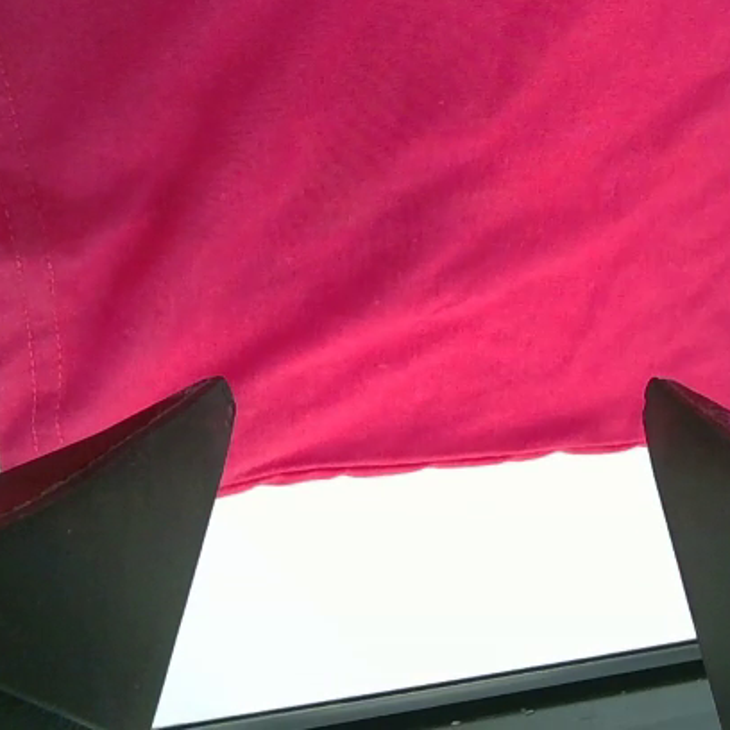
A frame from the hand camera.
how far is the cloth at column 435, row 156 in front of gripper along the direction its pointing
I need it in mm. Reply in plain English. Moving straight along its axis, the tool tip reaches the level of the cloth at column 435, row 156 after 73mm.
